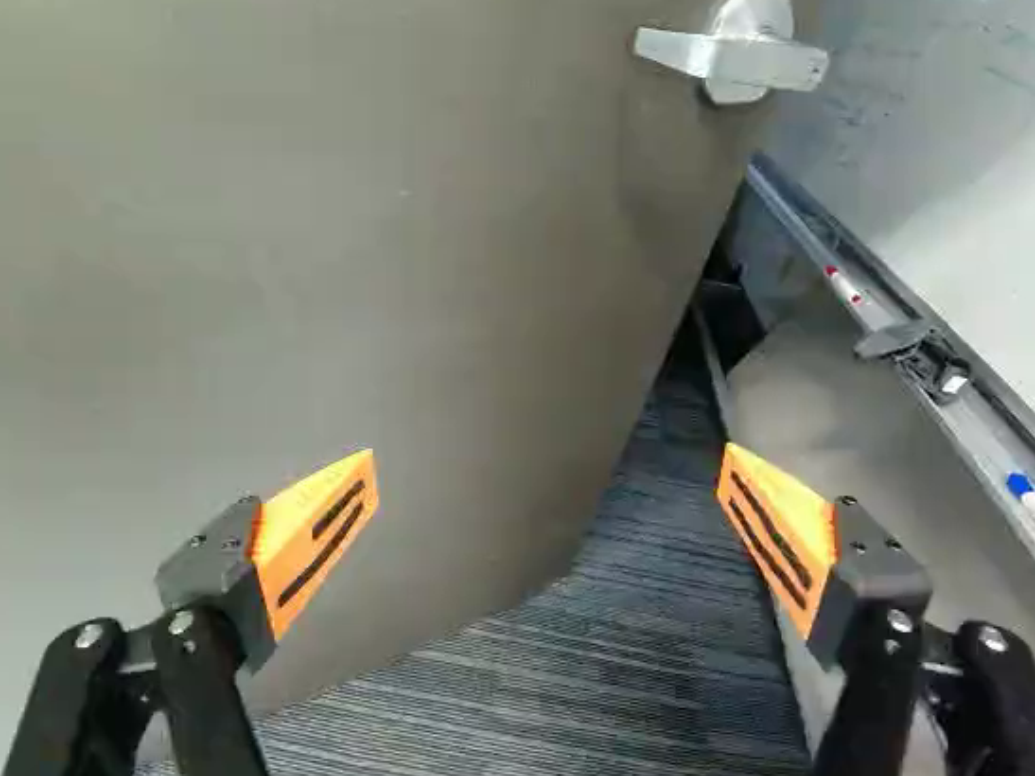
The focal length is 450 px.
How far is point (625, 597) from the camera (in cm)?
102.6
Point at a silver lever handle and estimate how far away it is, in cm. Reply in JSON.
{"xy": [744, 57], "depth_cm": 30.7}
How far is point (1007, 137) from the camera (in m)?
0.64
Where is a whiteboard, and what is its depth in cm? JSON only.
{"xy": [964, 133], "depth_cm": 71.8}
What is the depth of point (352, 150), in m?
0.29
